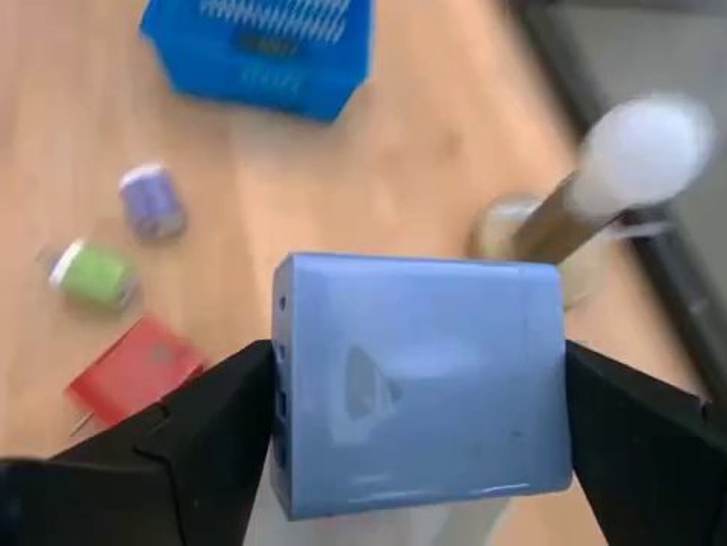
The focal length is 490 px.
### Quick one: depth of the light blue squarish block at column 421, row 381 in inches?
approximately 3.4 inches

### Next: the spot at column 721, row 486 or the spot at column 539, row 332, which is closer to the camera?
the spot at column 721, row 486

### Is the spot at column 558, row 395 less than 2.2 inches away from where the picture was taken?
no

